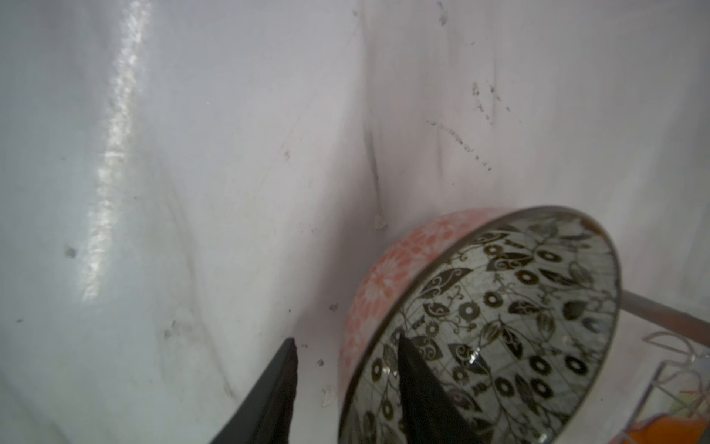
Prompt: how far forward must the claw go to be level with the patterned bowl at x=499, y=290
Options: 7 centimetres | 3 centimetres
Response: 3 centimetres

Prompt: Which way must you shift to be aligned with the patterned bowl: left or right?
Options: right | left
Response: right

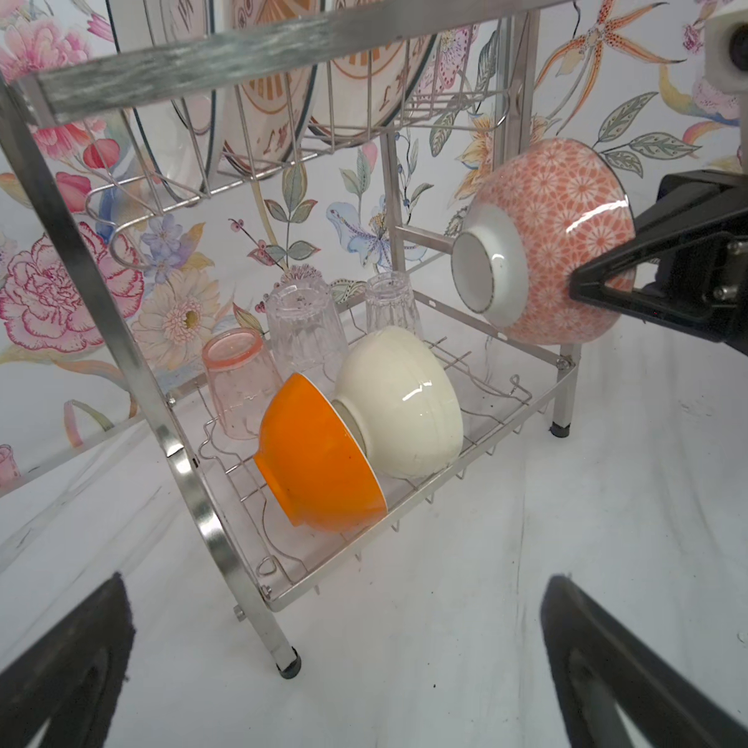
Prompt: how far forward must the claw go to be level with the orange bowl at x=311, y=460
Options: 15 centimetres | 78 centimetres | 26 centimetres | 45 centimetres
Response: 15 centimetres

Prompt: Which way must you shift to be aligned with the red-patterned bowl at x=548, y=216: left or right?
Options: right | left
Response: right

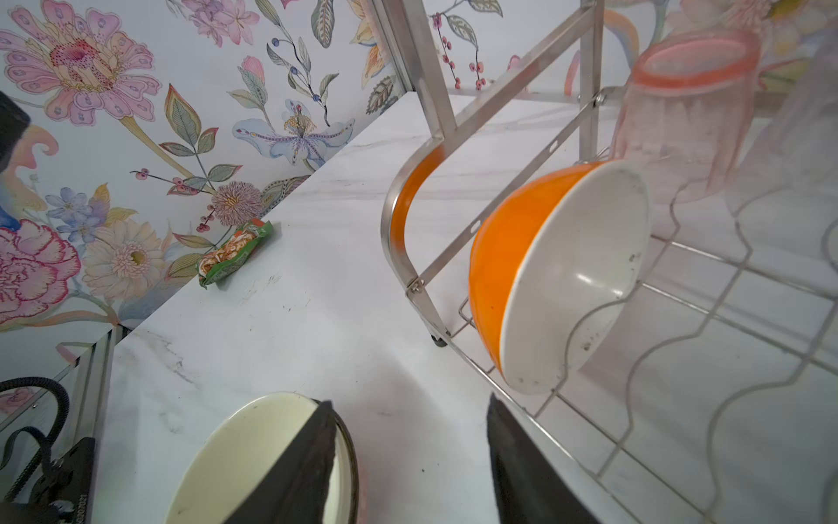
Prompt: how far forward must the claw go to be level with the pink tumbler
Options: 8 centimetres | 12 centimetres
Response: 12 centimetres

Prompt: Which way must you shift to be aligned with the orange bowl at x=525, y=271: left or right?
Options: left | right
Response: right

